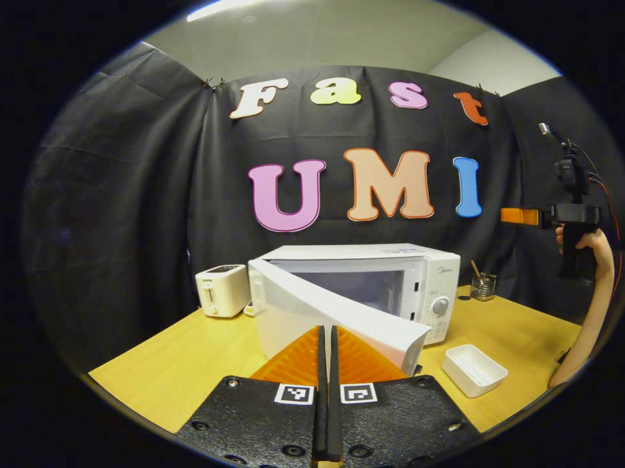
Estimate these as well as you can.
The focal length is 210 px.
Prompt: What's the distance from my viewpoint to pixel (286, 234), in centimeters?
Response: 76

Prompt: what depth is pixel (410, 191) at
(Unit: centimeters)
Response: 67

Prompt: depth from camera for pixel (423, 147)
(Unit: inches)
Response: 26

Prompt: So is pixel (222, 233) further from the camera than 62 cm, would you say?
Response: Yes.

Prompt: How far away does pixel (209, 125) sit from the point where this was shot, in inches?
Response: 32

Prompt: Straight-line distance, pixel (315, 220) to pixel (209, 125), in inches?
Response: 30

